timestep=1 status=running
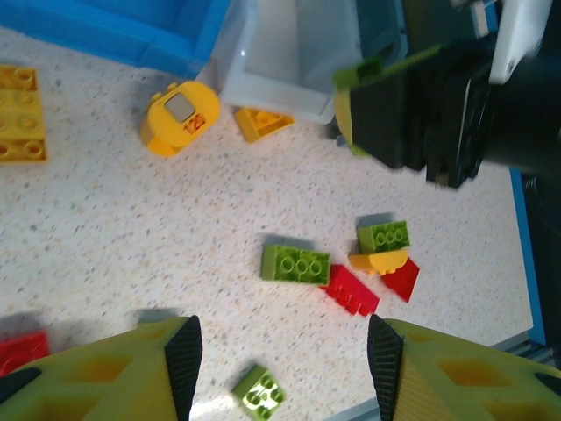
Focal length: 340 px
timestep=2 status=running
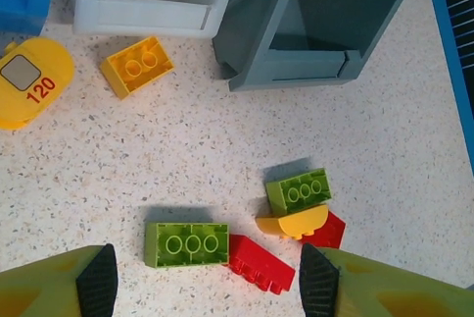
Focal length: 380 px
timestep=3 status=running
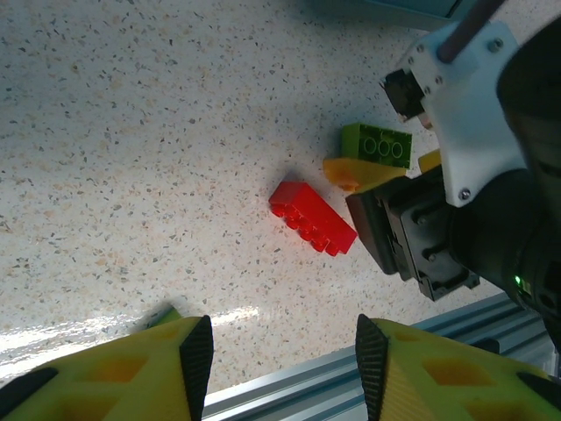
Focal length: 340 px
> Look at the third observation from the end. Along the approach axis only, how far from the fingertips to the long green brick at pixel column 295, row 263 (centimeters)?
18.7 centimeters
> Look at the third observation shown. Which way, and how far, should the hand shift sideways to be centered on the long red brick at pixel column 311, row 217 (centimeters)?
1.8 centimeters right
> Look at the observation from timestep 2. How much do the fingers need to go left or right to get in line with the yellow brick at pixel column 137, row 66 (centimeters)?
5.6 centimeters left
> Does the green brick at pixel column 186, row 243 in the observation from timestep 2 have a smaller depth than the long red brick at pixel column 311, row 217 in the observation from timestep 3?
no
